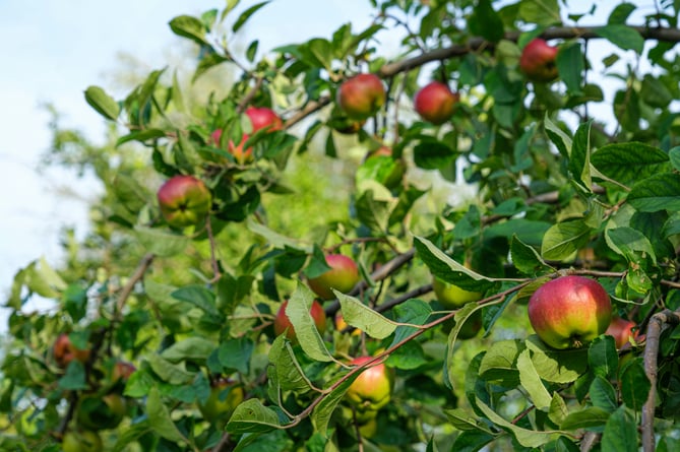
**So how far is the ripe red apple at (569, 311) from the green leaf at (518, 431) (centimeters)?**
The distance is about 12.6 centimeters.

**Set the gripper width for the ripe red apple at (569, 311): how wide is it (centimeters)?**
I'd say 7.4 centimeters.

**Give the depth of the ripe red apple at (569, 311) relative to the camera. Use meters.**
Looks like 1.020 meters.

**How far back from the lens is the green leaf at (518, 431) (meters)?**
I'd say 0.953 meters.

